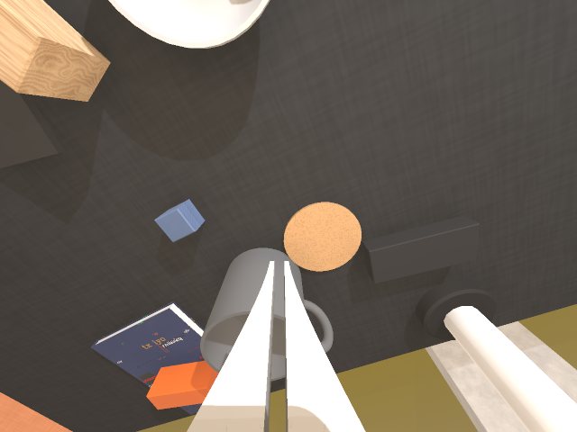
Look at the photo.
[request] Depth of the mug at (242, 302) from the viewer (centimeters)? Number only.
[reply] 16.4
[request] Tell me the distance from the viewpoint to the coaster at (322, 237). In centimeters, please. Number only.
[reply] 22.7
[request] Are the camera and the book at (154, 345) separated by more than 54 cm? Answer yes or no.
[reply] no
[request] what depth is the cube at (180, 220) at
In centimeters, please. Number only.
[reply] 19.1
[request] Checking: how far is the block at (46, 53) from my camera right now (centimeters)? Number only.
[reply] 12.4
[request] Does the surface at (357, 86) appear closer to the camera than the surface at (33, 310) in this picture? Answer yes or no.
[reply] yes
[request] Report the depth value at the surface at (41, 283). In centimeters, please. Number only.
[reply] 25.0
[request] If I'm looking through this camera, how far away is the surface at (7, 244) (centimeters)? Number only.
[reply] 22.8
